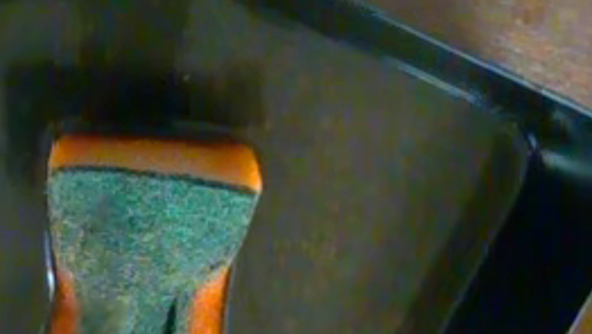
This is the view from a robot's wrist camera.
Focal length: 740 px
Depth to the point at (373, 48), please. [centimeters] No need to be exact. About 21 cm.
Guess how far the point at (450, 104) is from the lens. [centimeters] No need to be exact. About 23 cm from the camera.
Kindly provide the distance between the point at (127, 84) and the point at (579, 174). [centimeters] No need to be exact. Close to 13 cm.
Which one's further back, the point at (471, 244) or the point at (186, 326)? The point at (471, 244) sits farther back.
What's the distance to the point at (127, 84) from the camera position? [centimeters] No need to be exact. Close to 21 cm.
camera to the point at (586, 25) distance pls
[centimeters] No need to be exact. Approximately 23 cm.
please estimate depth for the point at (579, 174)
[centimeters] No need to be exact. Depth: 22 cm.
